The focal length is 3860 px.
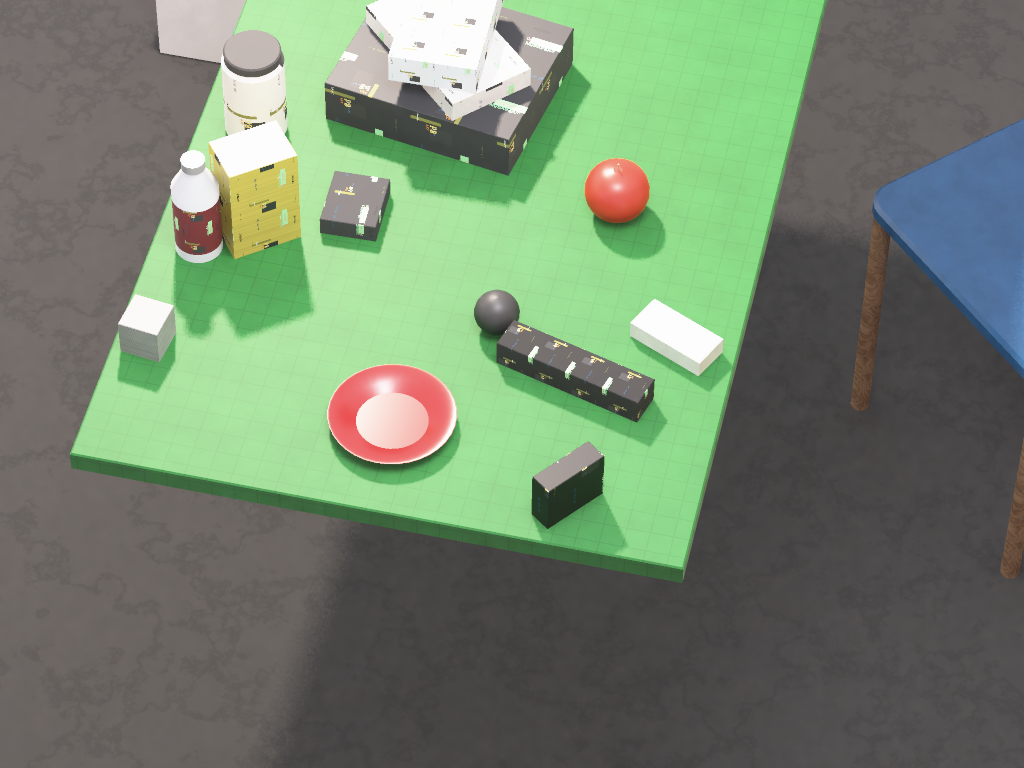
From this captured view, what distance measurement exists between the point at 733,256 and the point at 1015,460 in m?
1.146

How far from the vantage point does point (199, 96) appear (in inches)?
249.32

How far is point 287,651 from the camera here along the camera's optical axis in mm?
5615

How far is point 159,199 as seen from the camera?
6.185 meters

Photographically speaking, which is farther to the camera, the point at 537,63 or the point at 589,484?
the point at 537,63

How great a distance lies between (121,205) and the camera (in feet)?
20.260

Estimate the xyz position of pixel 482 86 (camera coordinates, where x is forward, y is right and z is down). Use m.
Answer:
(4.908, -0.038, -0.379)

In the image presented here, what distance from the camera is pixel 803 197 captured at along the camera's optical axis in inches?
244.23

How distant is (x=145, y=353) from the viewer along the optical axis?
15.523ft

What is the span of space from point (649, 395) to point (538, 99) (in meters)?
0.491

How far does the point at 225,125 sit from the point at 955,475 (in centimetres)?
143.3

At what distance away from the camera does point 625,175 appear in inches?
190.70

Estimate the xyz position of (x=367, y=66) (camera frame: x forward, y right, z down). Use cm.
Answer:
(497.3, -18.6, -40.9)

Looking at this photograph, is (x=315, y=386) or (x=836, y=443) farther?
(x=836, y=443)

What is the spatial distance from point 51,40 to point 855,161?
134.8cm

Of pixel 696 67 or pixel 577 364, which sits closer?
pixel 577 364

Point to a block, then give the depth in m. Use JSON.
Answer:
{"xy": [147, 328], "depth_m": 4.703}

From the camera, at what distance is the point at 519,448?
15.274 ft
